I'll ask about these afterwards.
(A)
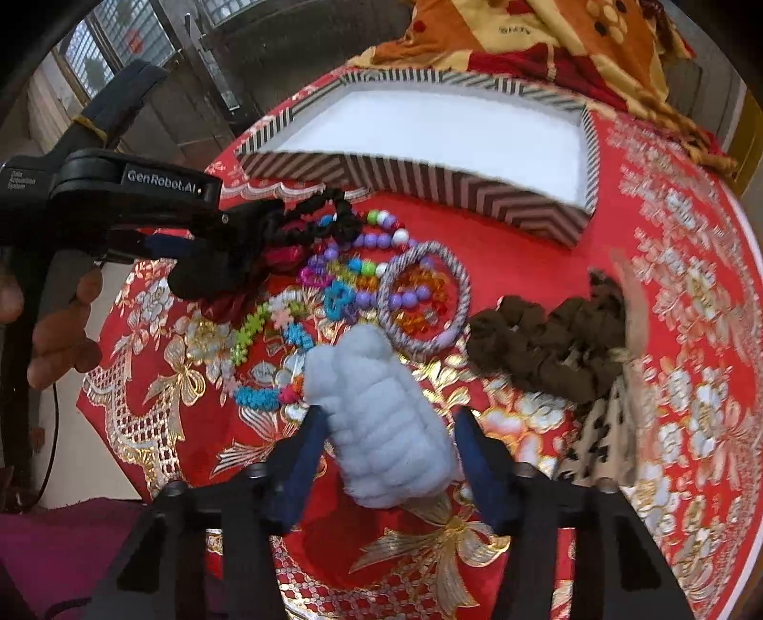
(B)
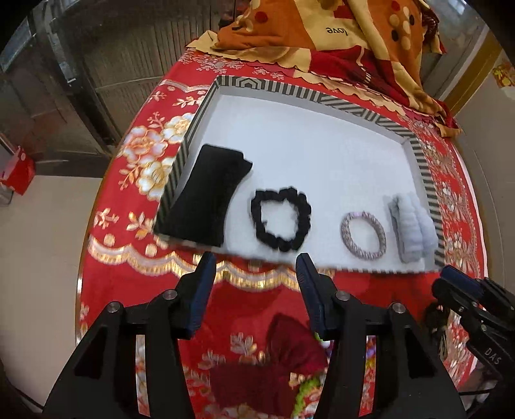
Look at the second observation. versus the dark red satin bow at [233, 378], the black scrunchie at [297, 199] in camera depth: farther
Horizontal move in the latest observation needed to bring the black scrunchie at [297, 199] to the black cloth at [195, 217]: left.
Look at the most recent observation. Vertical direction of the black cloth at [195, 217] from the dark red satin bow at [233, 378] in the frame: up
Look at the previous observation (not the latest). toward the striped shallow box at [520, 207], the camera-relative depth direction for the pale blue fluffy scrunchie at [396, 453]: farther
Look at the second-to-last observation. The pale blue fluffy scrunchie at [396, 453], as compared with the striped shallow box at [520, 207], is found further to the left in the image.
